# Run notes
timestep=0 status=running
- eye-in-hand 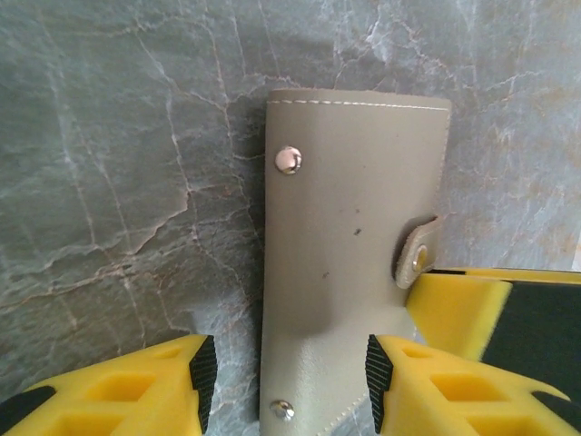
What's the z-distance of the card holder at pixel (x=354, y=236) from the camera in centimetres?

Roughly 10.1 cm.

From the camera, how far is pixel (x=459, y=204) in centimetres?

Roughly 19.1 cm.

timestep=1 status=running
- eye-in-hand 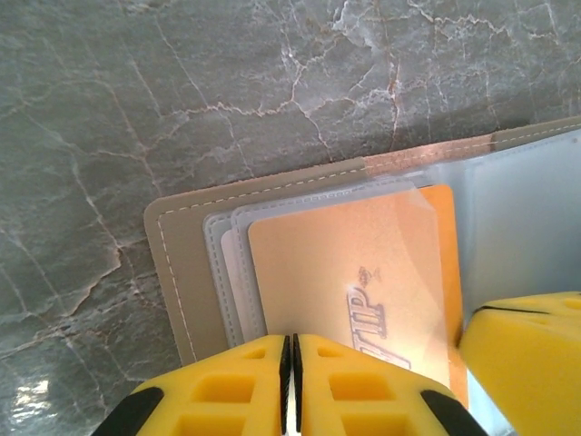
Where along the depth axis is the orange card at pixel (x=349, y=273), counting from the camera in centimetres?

Roughly 9.5 cm.

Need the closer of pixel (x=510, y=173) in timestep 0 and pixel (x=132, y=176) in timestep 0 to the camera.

Pixel (x=132, y=176) in timestep 0.

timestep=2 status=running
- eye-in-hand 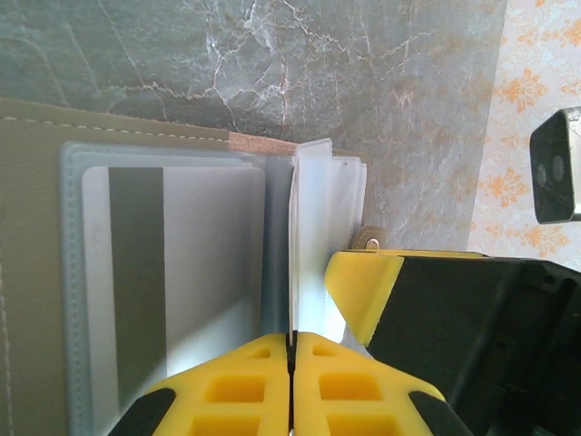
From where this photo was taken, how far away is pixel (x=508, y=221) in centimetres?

Roughly 53.9 cm.

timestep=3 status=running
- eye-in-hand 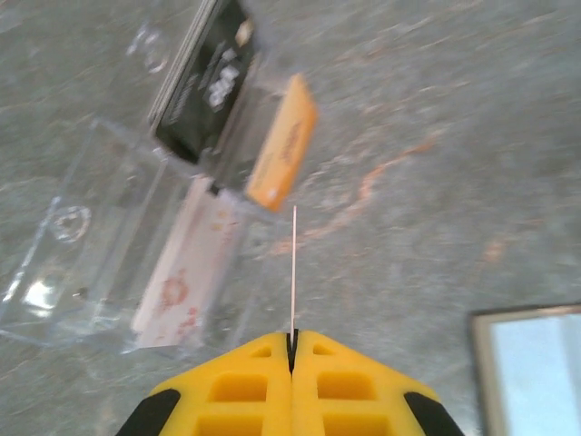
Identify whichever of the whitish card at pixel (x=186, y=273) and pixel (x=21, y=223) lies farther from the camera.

Pixel (x=21, y=223).

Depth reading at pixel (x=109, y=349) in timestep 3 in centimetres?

Roughly 23.8 cm.

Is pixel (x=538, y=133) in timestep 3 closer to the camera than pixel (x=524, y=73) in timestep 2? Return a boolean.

True

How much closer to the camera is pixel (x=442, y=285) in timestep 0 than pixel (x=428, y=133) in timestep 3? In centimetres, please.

16.7 cm.

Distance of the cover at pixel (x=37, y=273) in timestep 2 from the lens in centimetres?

Roughly 7.2 cm.

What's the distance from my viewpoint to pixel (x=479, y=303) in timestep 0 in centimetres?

Roughly 10.7 cm.

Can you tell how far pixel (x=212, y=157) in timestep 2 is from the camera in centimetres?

Roughly 10.4 cm.

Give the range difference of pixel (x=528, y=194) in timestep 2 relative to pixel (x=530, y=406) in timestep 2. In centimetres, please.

Roughly 41.5 cm.

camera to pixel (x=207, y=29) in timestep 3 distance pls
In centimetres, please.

Roughly 17.6 cm.

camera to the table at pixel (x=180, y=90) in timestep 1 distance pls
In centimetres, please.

Roughly 8.3 cm.

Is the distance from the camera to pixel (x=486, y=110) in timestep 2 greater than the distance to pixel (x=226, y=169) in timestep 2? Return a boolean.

True

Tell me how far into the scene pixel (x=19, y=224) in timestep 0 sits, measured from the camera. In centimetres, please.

Roughly 6.4 cm.

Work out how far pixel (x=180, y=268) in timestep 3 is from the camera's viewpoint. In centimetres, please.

Roughly 18.9 cm.

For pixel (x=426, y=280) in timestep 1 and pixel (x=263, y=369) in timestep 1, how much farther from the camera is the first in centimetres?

Roughly 2.9 cm.

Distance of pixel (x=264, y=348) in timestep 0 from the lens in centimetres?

Roughly 10.7 cm.

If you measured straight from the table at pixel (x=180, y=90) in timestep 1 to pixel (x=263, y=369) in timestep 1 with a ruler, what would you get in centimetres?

Roughly 6.5 cm.

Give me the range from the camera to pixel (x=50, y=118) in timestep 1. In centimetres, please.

Roughly 7.5 cm.

